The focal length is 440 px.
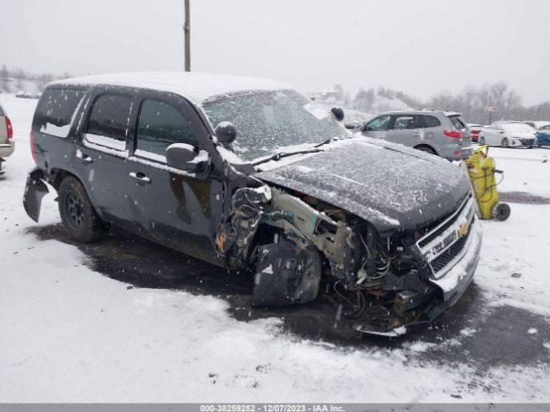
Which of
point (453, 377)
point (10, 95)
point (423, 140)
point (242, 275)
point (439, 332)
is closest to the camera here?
point (453, 377)

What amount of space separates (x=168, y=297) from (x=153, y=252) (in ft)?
4.26

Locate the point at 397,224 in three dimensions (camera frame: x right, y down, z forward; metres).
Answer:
(0.81, 0.12, 2.94)

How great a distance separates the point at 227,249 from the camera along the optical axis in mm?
3678

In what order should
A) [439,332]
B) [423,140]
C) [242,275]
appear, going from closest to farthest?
[439,332]
[242,275]
[423,140]

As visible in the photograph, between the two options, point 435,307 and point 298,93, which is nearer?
point 435,307

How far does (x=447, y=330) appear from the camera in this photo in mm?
3398

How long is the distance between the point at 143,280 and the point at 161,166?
3.79ft

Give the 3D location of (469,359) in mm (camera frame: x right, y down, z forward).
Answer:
(1332, 1053, 3031)

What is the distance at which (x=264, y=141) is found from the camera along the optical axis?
399 cm

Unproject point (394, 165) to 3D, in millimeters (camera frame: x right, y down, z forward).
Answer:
(1023, -351, 3806)

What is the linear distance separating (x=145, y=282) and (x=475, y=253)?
3003mm

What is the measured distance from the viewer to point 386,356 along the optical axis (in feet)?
10.0

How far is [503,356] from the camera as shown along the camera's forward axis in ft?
10.1

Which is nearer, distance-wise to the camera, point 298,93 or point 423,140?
point 298,93

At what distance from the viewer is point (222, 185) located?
3.63 m

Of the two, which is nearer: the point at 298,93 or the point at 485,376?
the point at 485,376

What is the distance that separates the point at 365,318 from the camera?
11.1 ft

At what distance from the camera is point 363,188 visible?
10.7 feet

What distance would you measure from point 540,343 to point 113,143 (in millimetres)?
4158

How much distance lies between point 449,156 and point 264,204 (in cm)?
835

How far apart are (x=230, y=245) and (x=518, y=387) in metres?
2.23

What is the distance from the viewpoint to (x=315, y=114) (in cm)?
484
